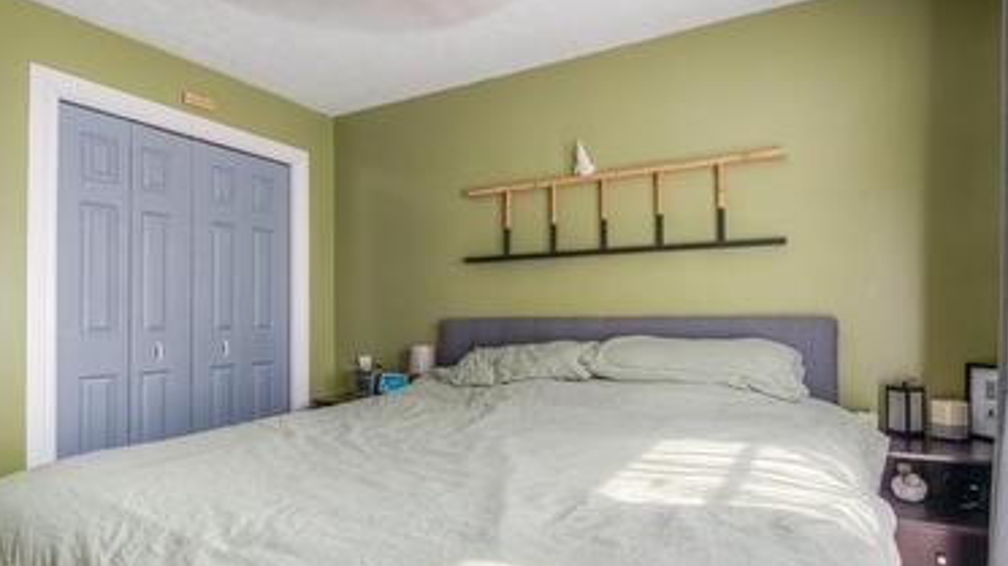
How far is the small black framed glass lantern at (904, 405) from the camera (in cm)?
202.9
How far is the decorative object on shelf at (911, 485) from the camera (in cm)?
188.2
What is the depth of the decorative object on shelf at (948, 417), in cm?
197.9
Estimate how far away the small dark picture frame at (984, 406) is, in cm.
194.0
